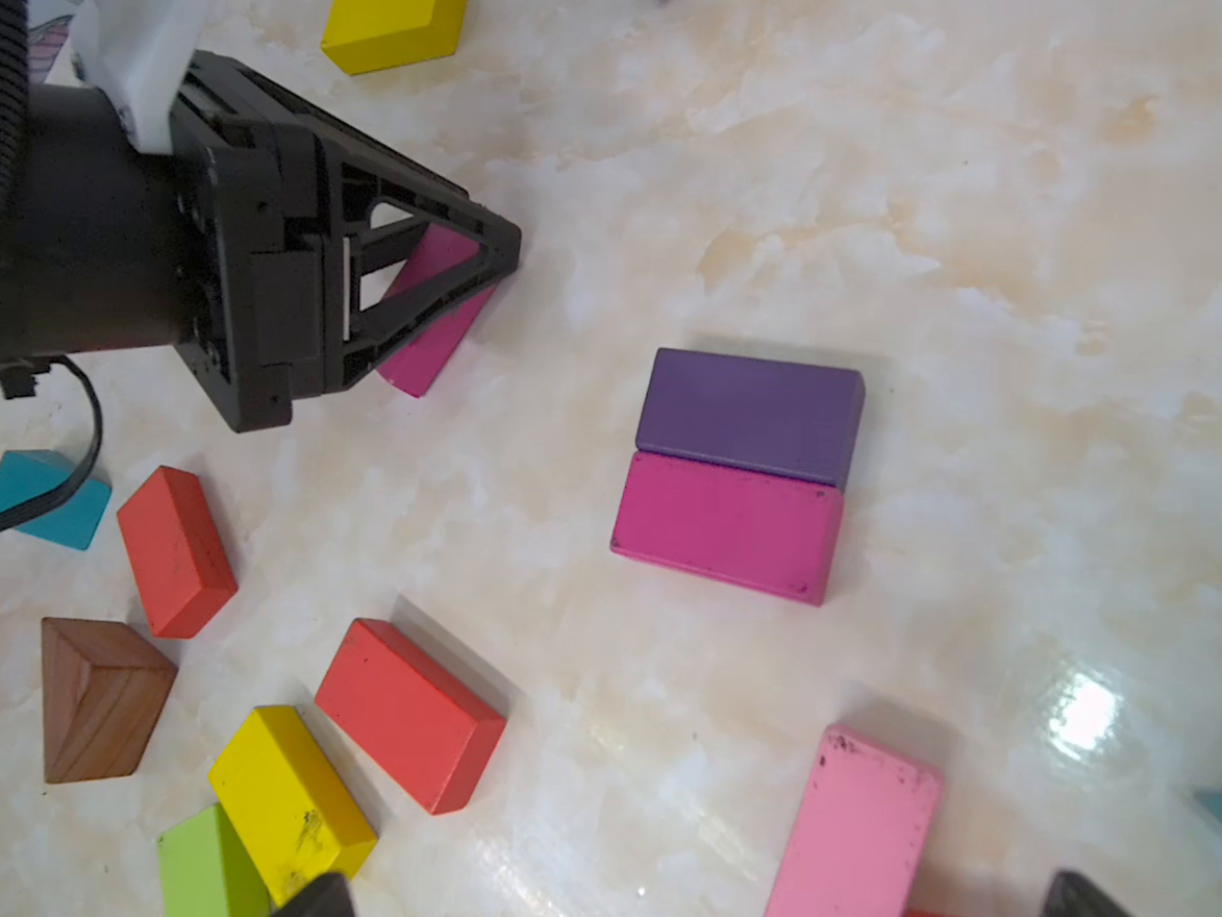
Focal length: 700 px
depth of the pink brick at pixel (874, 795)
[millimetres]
163
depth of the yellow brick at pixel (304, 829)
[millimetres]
220
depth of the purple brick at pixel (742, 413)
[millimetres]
192
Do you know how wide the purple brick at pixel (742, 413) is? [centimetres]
2.9
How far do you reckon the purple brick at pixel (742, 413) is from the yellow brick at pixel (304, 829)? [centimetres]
18.2
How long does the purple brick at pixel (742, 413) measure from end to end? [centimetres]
6.1
